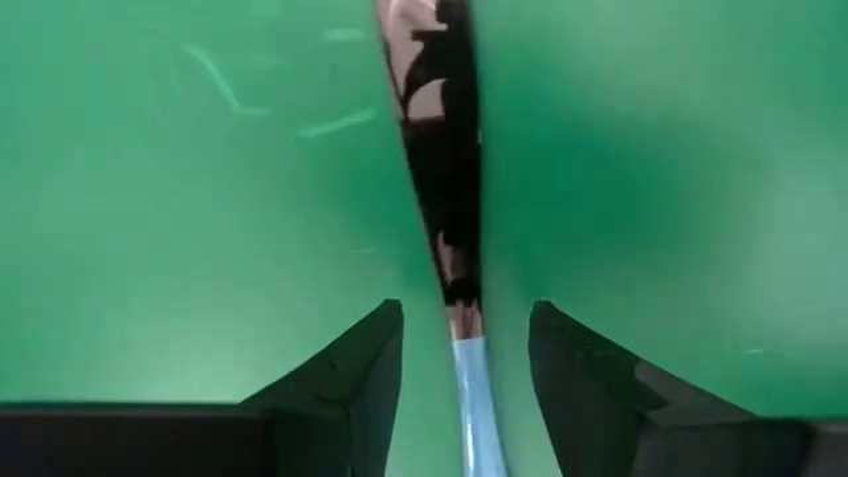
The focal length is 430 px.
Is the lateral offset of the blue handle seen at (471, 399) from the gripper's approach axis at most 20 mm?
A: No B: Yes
A
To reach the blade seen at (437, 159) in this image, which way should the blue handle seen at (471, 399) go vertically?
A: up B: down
A
